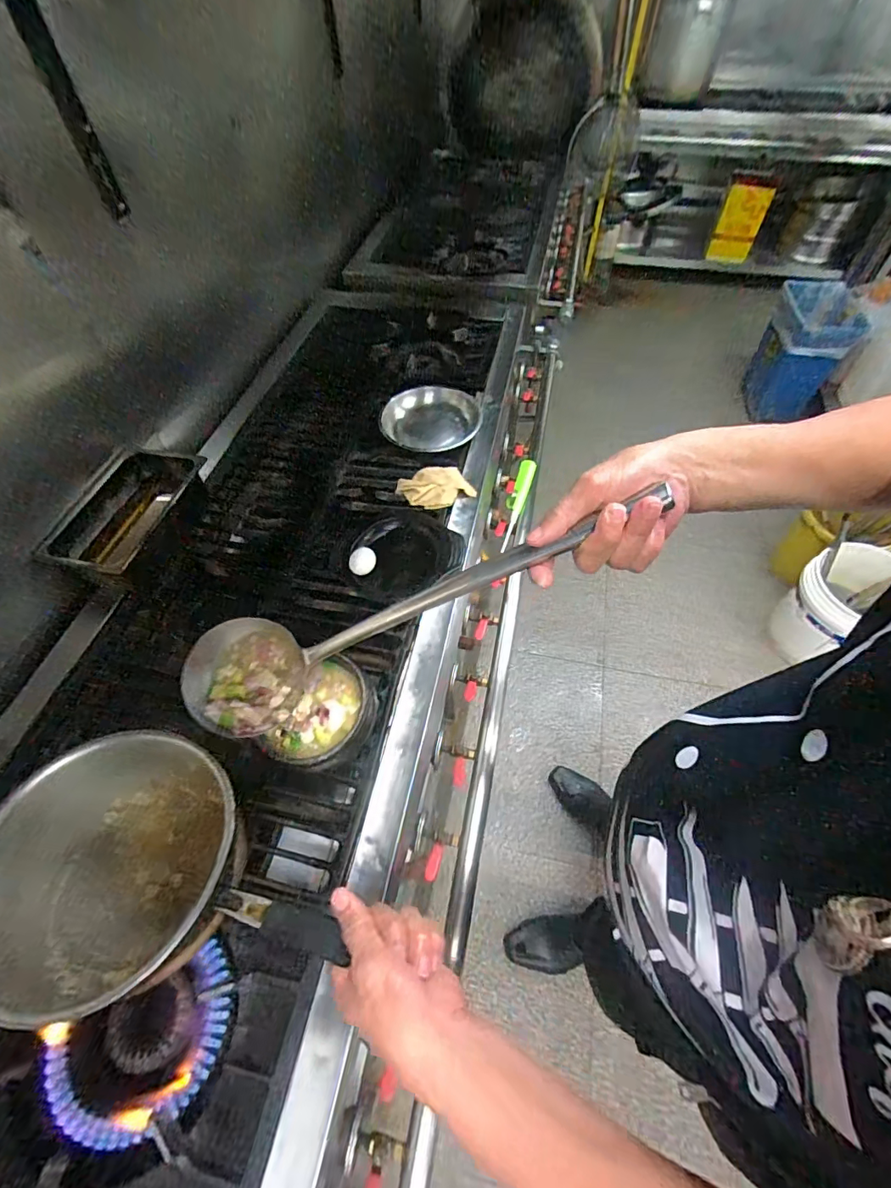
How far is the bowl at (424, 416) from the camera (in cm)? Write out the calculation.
Endpoints: (379, 420), (481, 420)
Real span ≈ 21.4 cm
Apparent span = 481 - 379 = 102 px
Focal length ≈ 470 px
Distance from the camera = focal length × real span / apparent span = 470 × 21.4 / 102 = 98.6 cm
